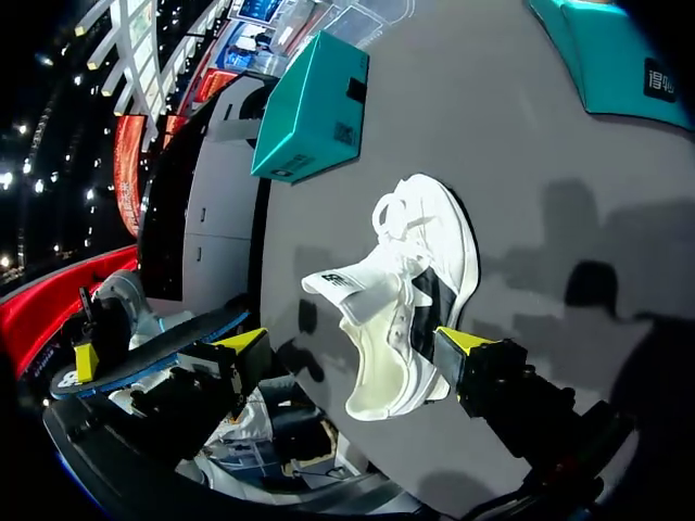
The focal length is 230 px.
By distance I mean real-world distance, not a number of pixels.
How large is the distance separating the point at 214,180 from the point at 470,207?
263.8cm

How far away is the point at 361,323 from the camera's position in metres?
0.166

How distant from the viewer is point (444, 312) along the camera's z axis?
218 millimetres

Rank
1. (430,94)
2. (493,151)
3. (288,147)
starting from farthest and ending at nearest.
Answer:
(288,147) > (430,94) > (493,151)

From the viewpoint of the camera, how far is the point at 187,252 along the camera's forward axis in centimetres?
204.7

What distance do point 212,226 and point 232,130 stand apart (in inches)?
74.40

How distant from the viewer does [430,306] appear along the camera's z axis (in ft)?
0.697

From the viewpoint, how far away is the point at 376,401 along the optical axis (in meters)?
0.208

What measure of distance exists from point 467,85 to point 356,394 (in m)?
0.421

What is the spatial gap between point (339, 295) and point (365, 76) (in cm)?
49.4

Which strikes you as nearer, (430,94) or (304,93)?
(430,94)

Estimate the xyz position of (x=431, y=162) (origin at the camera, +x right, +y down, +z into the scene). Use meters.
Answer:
(0.109, -0.121, 0.290)

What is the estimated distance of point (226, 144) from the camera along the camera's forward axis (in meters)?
2.169

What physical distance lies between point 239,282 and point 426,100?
2.644m

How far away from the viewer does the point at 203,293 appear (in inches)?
85.80

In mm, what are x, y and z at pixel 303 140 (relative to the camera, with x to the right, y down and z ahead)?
(-86, -193, 369)

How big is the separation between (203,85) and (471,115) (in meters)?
6.589

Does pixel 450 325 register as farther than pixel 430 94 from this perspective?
No

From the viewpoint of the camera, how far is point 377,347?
0.249 meters

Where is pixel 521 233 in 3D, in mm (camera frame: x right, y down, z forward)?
(175, -16, 191)

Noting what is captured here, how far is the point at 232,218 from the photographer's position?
2336mm

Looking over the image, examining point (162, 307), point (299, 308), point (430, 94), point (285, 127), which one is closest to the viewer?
point (430, 94)

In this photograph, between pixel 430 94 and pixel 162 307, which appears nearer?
pixel 430 94
